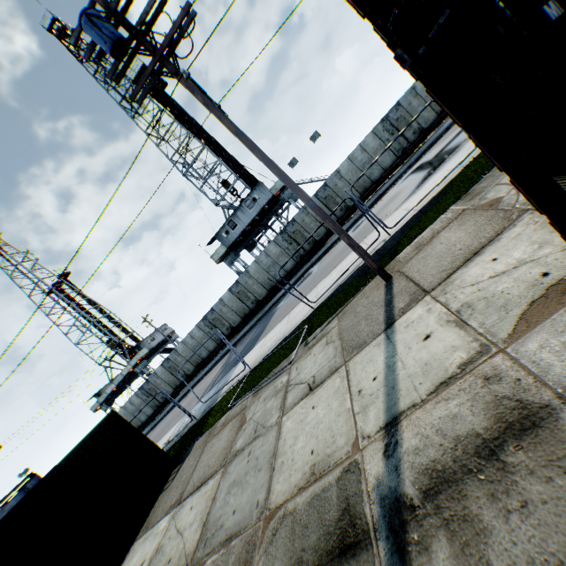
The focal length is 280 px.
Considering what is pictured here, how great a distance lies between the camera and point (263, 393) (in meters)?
8.22

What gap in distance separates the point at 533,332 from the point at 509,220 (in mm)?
2691

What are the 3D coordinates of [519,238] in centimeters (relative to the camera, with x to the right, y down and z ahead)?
(353, -67, 422)

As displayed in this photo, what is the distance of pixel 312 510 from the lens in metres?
3.54

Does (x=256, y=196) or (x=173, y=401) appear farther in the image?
(x=256, y=196)

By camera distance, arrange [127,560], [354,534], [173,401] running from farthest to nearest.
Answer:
[173,401] → [127,560] → [354,534]

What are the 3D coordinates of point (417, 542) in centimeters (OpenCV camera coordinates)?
(113, 218, 238)

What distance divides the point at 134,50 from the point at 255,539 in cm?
957

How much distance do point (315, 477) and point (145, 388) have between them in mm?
30554

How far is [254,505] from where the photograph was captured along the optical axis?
461 cm

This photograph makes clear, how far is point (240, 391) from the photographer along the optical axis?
9.89 m

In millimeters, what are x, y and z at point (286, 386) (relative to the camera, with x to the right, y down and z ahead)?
(79, 2666, 7262)

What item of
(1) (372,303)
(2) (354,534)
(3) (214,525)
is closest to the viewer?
(2) (354,534)

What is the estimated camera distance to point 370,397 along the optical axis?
14.0ft

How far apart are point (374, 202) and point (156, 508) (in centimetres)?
1920

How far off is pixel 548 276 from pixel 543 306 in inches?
19.4

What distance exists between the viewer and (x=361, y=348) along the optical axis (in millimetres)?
5586

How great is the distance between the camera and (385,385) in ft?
13.8

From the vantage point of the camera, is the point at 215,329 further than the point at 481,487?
Yes

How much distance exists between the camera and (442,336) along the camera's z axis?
399 centimetres

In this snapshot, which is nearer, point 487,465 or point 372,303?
point 487,465

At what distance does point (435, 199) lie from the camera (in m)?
9.21

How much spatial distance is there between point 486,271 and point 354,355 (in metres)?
2.68
